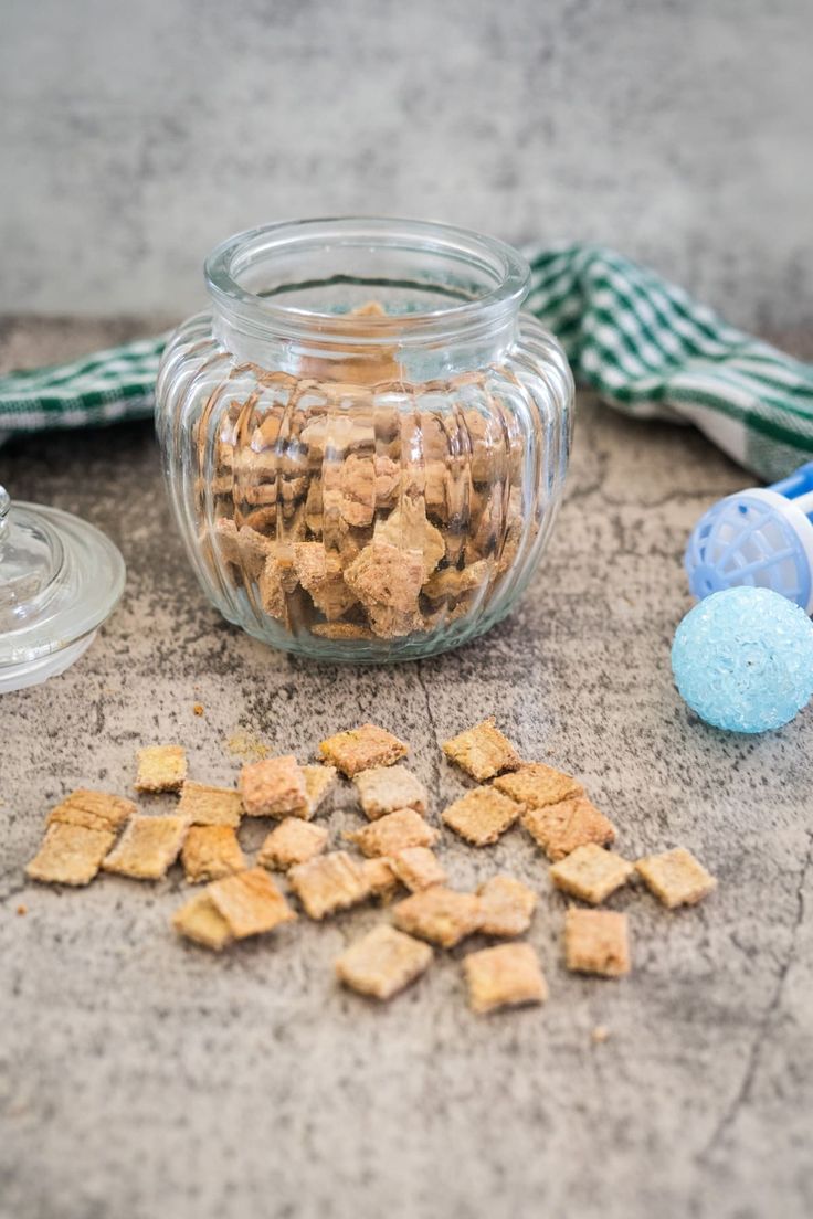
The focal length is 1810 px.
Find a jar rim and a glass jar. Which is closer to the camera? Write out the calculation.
Jar rim: at (367, 237), depth ≈ 61.0 cm
Glass jar: at (365, 435), depth ≈ 53.3 cm
Depths: 53.3 < 61.0
Answer: glass jar
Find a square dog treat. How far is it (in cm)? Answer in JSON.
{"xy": [383, 962], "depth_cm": 46.4}
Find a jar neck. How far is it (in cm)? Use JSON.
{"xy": [365, 297], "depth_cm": 61.9}
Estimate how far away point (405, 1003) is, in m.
0.46
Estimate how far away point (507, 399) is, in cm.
55.2
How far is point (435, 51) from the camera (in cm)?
76.9
